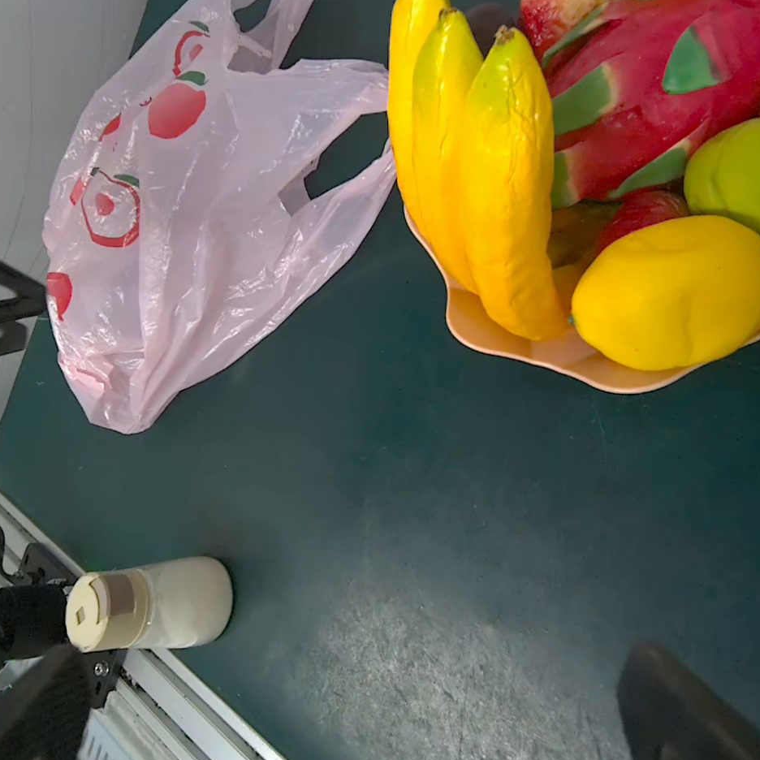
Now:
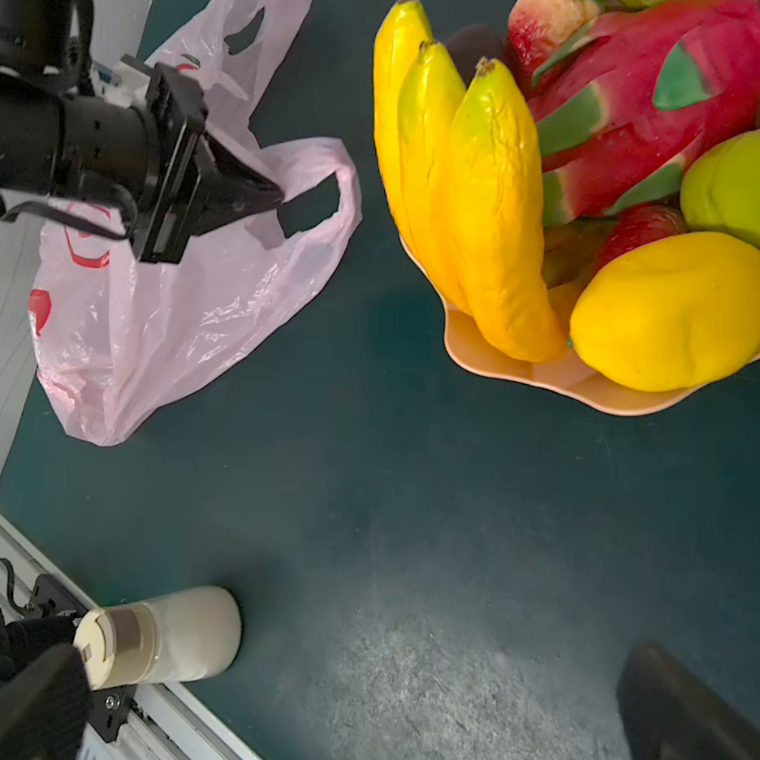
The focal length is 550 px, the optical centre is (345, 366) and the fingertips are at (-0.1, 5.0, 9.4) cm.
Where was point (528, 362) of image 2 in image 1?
[528, 340]
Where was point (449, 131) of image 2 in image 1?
[465, 99]
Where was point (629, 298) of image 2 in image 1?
[632, 276]
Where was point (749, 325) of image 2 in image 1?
[746, 307]
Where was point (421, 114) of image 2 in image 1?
[438, 83]
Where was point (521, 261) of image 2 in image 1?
[529, 235]
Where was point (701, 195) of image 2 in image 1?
[704, 179]
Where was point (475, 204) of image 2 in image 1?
[488, 174]
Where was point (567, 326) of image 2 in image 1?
[569, 304]
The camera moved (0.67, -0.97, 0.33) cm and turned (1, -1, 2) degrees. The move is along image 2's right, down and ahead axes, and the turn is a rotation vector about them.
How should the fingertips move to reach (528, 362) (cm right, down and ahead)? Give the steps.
Match in image 1: (528, 340)
Lens distortion: small, but non-square pixels can throw off triangulation
Depth ≈ 30.7 cm
Right of the camera = (x - centre x) * depth / focal length = (528 - 345) * 30.7 / 550 = 10.2 cm
Down from the camera = (y - centre y) * depth / focal length = (362 - 366) * 30.7 / 550 = -0.2 cm
Offset = (right, down, depth) - fingertips = (10.2, -0.2, 30.7) - (-0.1, 5.0, 9.4) = (10.3, -5.2, 21.3) cm
Between the fingers? no
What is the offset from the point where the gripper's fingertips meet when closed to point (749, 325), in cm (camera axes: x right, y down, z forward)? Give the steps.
Match in image 1: (746, 307)
Lens distortion: small
Without the rotation = (746, 307) rotated by (-1, 1, -2) degrees = (758, 302)
Shift in y = 302 - 325 = -23 px
Pixels from centre = 302 - 366 = -64 px
Depth = (focal length * move down - pixels from centre * move ahead) / shift = (550 * (-0.97) - (-64) * 0.33) / (-23) = (-533.5 - (-21.12)) / (-23) = -512.38 / (-23) = 22.3 cm
Right of the camera ≈ 16.3 cm
Down from the camera ≈ -1.5 cm
Offset = (right, down, depth) - fingertips = (16.3, -1.5, 22.3) - (-0.1, 5.0, 9.4) = (16.4, -6.5, 12.9) cm
Between the fingers? no
